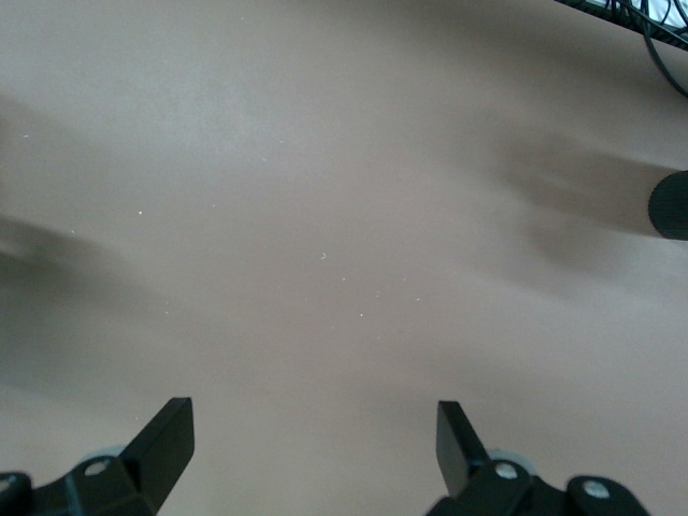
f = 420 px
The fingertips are 17 inches off the table.
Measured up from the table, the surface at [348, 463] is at 0 inches.
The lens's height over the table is 23 inches.
